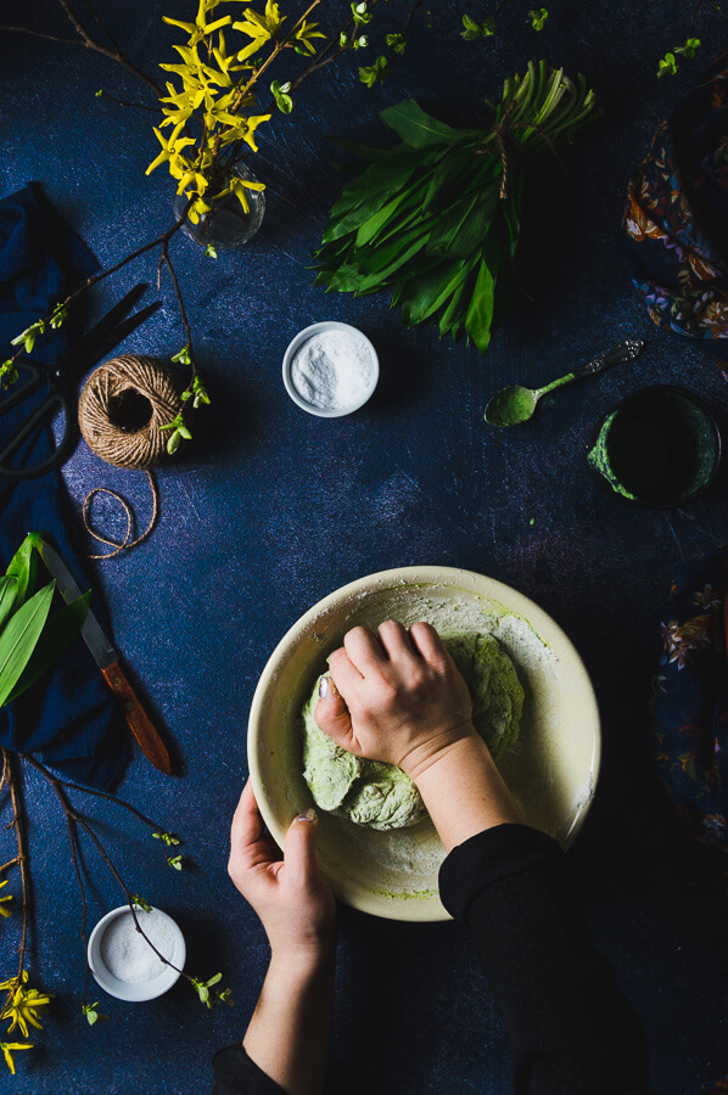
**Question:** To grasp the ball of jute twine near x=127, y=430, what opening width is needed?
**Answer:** around 3 inches

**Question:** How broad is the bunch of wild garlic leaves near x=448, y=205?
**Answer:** around 6 inches

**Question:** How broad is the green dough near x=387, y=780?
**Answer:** around 5 inches

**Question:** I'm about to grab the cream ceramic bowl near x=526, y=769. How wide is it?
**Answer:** around 10 inches

